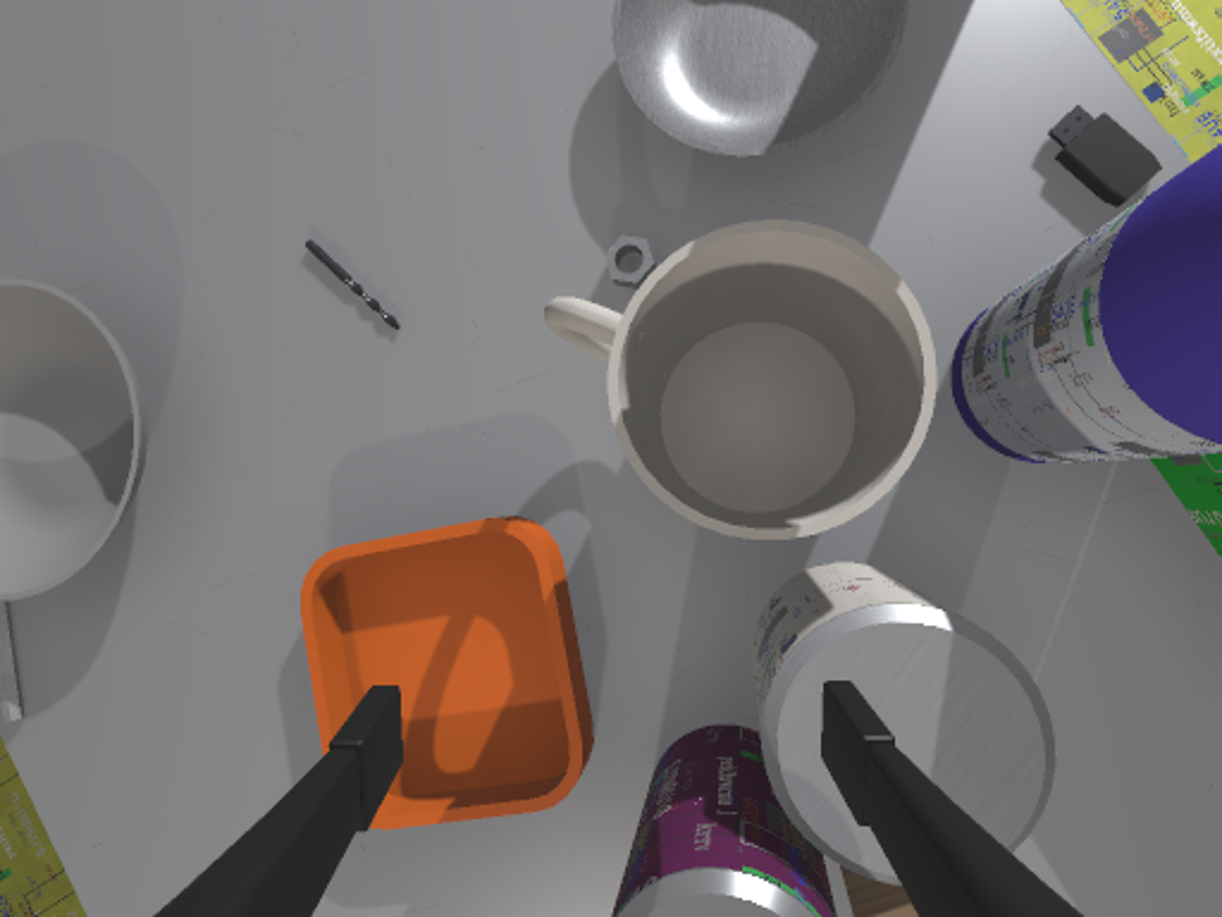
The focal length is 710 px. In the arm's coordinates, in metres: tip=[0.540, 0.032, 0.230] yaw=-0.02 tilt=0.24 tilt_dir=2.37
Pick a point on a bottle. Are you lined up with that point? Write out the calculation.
Bottle: at (1108, 340)
Where the gripper would land: (686, 580)
Offset right in the picture ~ 0.109 m
Offset up in the picture ~ 0.074 m
Picture right, in the arm's axes = (cos(yaw), sin(yaw)) = (cos(-0.02), sin(-0.02)) = (1.000, -0.020)
Picture up, in the arm's axes = (-sin(yaw), cos(yaw)) = (0.020, 1.000)
Move = offset right * picture right + offset up * picture up = 0.109 * (1.000, -0.020) + 0.074 * (0.020, 1.000) = (0.110, 0.072) m
New position = tip + move = (0.540, 0.032) + (0.110, 0.072) = (0.650, 0.104) m
Length of the move = sqrt(0.110**2 + 0.072**2) = 0.131 m
Lined up (within 0.02 m)? 0.131 >= 0.02, so no
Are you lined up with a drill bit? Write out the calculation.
Drill bit: at (347, 280)
Where the gripper would land: (686, 580)
Offset right in the picture ~ -0.157 m
Offset up in the picture ~ 0.137 m
Picture right, in the arm's axes = (cos(yaw), sin(yaw)) = (cos(-0.02), sin(-0.02)) = (1.000, -0.020)
Picture up, in the arm's axes = (-sin(yaw), cos(yaw)) = (0.020, 1.000)
Move = offset right * picture right + offset up * picture up = -0.157 * (1.000, -0.020) + 0.137 * (0.020, 1.000) = (-0.154, 0.140) m
New position = tip + move = (0.540, 0.032) + (-0.154, 0.140) = (0.386, 0.172) m
Length of the move = sqrt((-0.154)**2 + 0.140**2) = 0.208 m
Lined up (within 0.02 m)? 0.208 >= 0.02, so no
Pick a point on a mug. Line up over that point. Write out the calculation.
Mug: at (764, 378)
Where the gripper would land: (686, 580)
Offset right in the picture ~ 0.033 m
Offset up in the picture ~ 0.085 m
Picture right, in the arm's axes = (cos(yaw), sin(yaw)) = (cos(-0.02), sin(-0.02)) = (1.000, -0.020)
Picture up, in the arm's axes = (-sin(yaw), cos(yaw)) = (0.020, 1.000)
Move = offset right * picture right + offset up * picture up = 0.033 * (1.000, -0.020) + 0.085 * (0.020, 1.000) = (0.035, 0.084) m
New position = tip + move = (0.540, 0.032) + (0.035, 0.084) = (0.575, 0.116) m
Length of the move = sqrt(0.035**2 + 0.084**2) = 0.091 m
Lined up already (within 0.02 m)? 0.091 >= 0.02, so no
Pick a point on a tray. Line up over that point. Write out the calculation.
Tray: at (457, 665)
Where the gripper would land: (686, 580)
Offset right in the picture ~ -0.103 m
Offset up in the picture ~ -0.039 m
Picture right, in the arm's axes = (cos(yaw), sin(yaw)) = (cos(-0.02), sin(-0.02)) = (1.000, -0.020)
Picture up, in the arm's axes = (-sin(yaw), cos(yaw)) = (0.020, 1.000)
Move = offset right * picture right + offset up * picture up = -0.103 * (1.000, -0.020) + (-0.039) * (0.020, 1.000) = (-0.104, -0.037) m
New position = tip + move = (0.540, 0.032) + (-0.104, -0.037) = (0.436, -0.005) m
Length of the move = sqrt((-0.104)**2 + (-0.037)**2) = 0.110 m
Lined up already (within 0.02 m)? 0.110 >= 0.02, so no
